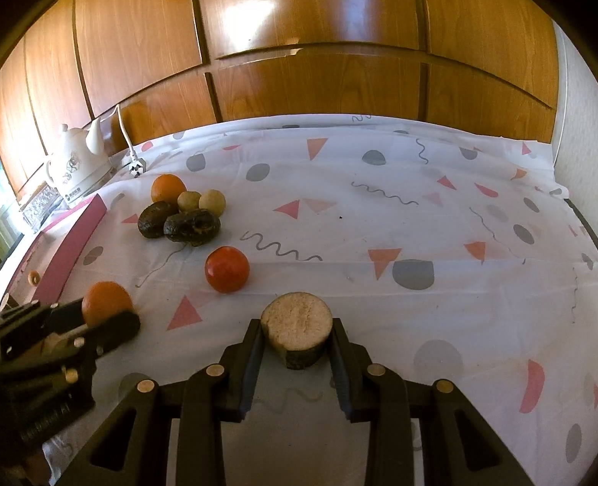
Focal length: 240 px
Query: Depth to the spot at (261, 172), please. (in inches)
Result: 10.2 inches.
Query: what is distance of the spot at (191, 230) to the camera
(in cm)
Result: 16.0 centimetres.
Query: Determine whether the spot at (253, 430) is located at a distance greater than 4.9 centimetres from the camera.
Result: Yep.
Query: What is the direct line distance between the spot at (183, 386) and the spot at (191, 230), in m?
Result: 0.118 metres.
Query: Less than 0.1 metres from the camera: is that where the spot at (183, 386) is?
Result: Yep.
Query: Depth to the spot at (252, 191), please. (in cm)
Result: 23.2 centimetres.
